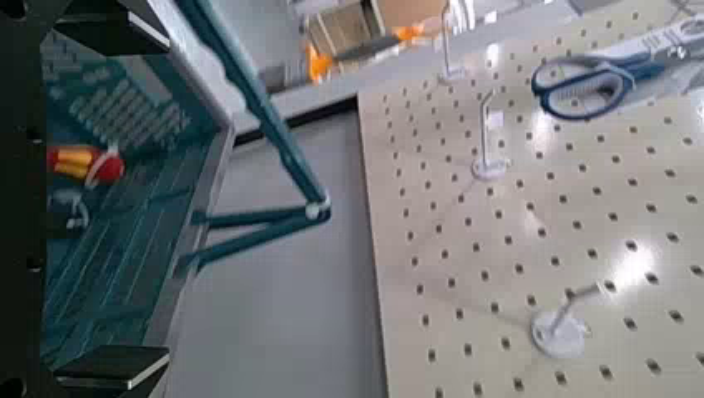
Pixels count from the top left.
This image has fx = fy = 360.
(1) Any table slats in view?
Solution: no
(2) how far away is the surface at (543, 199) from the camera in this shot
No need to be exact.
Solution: 334 millimeters
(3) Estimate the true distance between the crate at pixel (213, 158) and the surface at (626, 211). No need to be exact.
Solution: 373 millimeters
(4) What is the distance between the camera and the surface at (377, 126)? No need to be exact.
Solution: 476 millimeters
